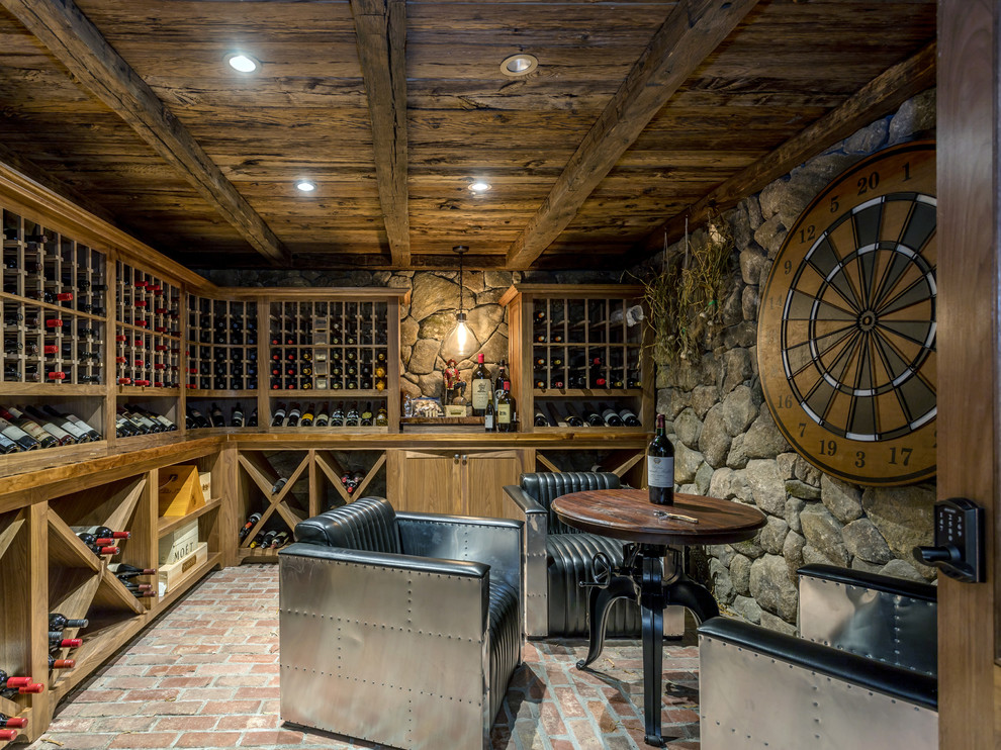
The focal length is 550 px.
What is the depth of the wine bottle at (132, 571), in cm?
293.2
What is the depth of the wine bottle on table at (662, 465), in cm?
230.5
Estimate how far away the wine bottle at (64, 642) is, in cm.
226.0
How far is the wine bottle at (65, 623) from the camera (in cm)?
230.7
